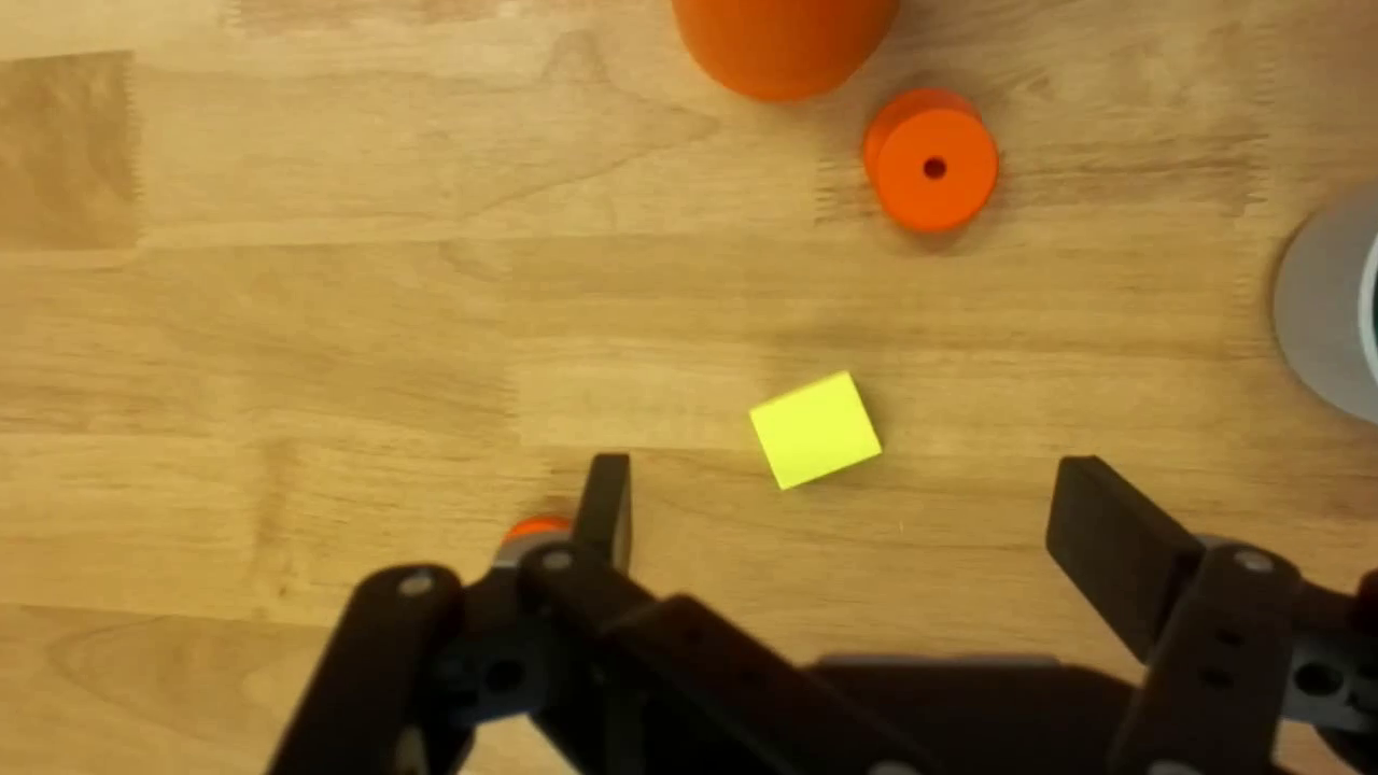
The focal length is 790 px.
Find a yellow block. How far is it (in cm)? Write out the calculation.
Pixel: (815, 432)
Endpoints: (765, 451), (865, 411)
Span in the image = sqrt((865 - 765)**2 + (451 - 411)**2) = 108 px
Real span ~ 3.3 cm
Depth = focal length * real span / span in the image = 790 * 3.3 / 108 = 24.1 cm
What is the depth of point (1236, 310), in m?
0.245
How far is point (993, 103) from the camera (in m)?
0.252
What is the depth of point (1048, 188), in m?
0.252
